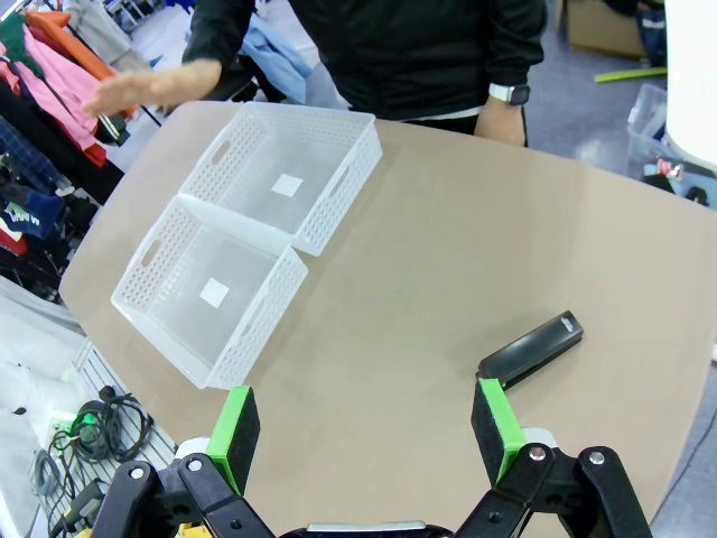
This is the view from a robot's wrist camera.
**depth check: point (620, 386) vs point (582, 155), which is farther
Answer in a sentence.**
Of the pair point (620, 386) and point (582, 155), the one farther out is point (582, 155).

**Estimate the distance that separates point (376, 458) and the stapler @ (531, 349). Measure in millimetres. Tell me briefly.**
Straight-line distance, point (376, 458) to the stapler @ (531, 349): 202 mm.

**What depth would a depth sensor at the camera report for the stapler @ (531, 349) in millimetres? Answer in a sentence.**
The stapler @ (531, 349) has a depth from the camera of 364 mm.

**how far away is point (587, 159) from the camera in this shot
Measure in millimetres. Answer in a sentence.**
The scene depth at point (587, 159) is 1461 mm.

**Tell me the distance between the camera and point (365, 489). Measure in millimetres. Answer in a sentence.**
Point (365, 489) lies at roughly 404 mm from the camera.

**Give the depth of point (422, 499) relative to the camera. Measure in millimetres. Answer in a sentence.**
Seen from the camera, point (422, 499) lies at a depth of 378 mm.

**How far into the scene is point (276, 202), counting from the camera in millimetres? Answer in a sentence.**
Seen from the camera, point (276, 202) lies at a depth of 637 mm.

